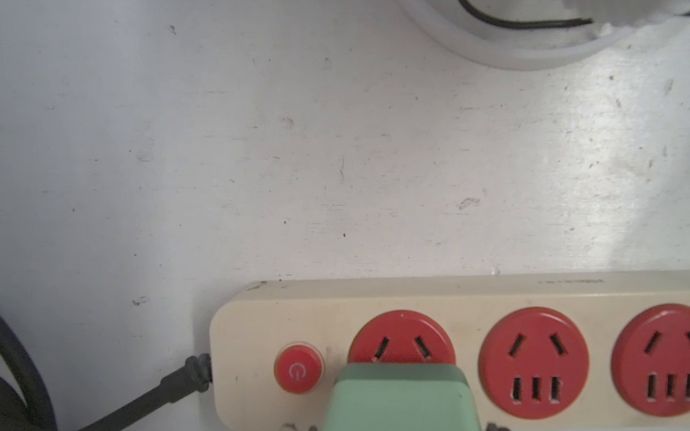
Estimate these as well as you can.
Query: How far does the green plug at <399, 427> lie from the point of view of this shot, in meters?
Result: 0.082
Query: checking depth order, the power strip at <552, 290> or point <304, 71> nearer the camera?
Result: power strip at <552, 290>
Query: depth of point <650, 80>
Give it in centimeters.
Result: 13.9
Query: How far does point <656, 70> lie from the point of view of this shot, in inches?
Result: 5.5
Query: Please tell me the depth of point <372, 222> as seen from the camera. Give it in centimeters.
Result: 15.0
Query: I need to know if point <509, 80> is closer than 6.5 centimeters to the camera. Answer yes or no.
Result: No.
